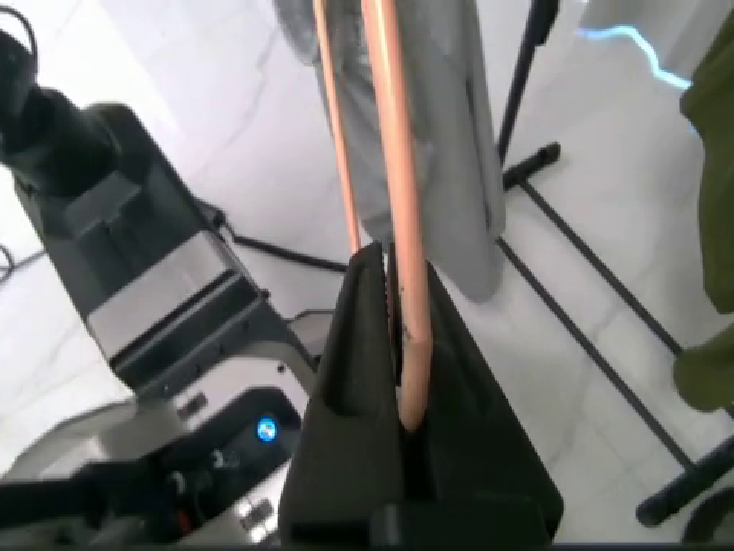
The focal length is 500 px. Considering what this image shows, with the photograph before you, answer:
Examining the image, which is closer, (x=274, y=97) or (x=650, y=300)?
(x=650, y=300)

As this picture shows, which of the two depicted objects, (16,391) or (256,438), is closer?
(256,438)

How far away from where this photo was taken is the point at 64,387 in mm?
1083

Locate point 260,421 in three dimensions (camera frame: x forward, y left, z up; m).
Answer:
(0.426, 0.093, -0.128)

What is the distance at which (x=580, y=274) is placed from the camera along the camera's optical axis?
1.14 meters

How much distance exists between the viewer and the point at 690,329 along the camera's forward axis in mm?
1072

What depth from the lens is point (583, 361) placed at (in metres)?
1.07

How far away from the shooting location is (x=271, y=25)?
58.54 inches

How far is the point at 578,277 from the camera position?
1.13 m

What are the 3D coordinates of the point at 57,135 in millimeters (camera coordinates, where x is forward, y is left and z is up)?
(435, 285, 129)

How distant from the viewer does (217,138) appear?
133.0 cm

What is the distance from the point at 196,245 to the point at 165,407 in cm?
14.9

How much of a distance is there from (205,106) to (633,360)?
1261 millimetres

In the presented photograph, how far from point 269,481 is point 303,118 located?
1135 mm

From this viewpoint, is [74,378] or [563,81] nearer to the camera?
[74,378]

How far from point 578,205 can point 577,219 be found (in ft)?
0.12

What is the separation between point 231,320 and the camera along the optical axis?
0.46m

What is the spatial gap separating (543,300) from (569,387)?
19.6 cm

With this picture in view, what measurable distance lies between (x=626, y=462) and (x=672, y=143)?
0.78 metres

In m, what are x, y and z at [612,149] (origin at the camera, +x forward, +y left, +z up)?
(1.253, -0.615, 0.317)

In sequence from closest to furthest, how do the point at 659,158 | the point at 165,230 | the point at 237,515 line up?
1. the point at 237,515
2. the point at 165,230
3. the point at 659,158

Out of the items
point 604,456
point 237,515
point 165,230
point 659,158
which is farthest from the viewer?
point 659,158

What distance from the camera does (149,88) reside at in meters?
1.41
